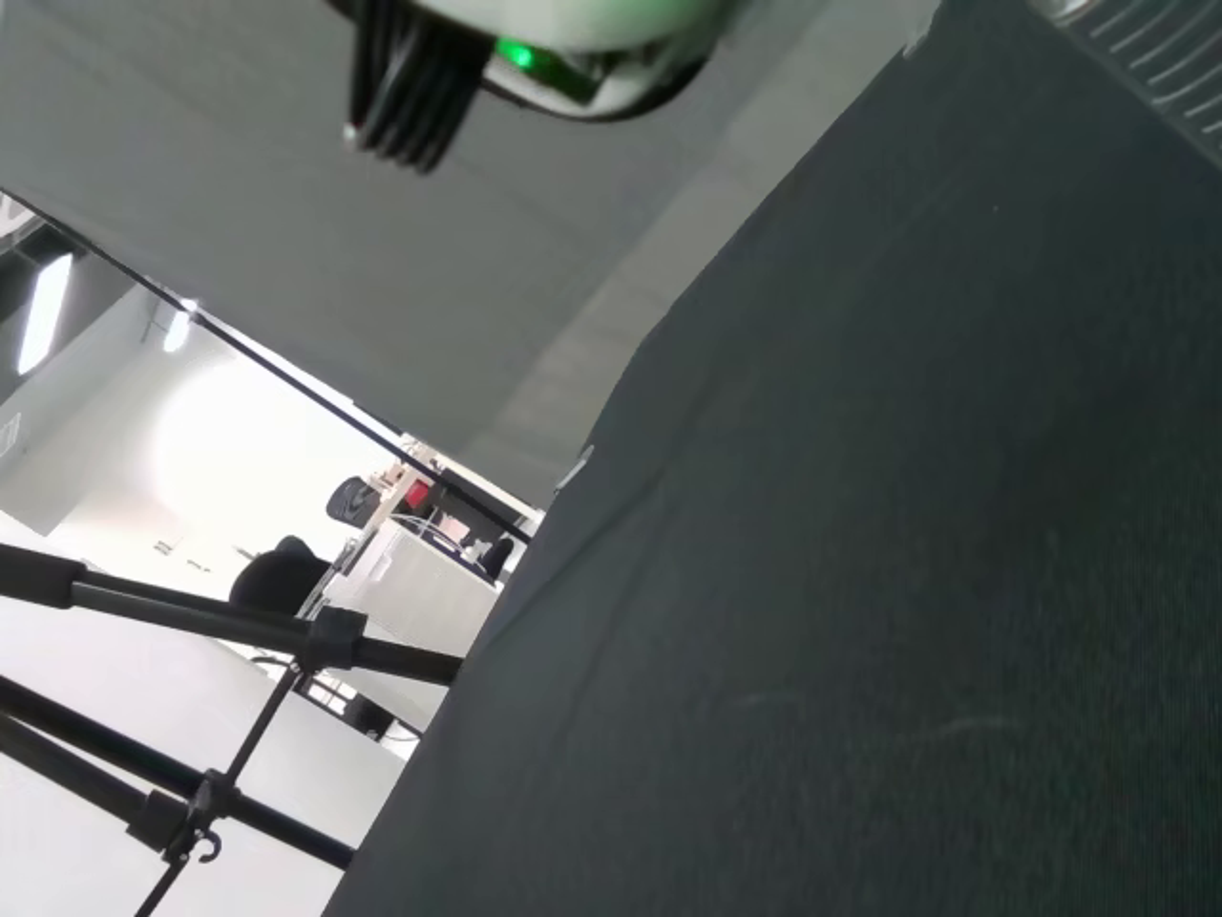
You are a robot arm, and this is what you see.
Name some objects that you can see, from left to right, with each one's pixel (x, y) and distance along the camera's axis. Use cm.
black tripod: [172, 820]; 80.7 cm
white desk: [188, 698]; 212.3 cm
white desk: [409, 591]; 256.2 cm

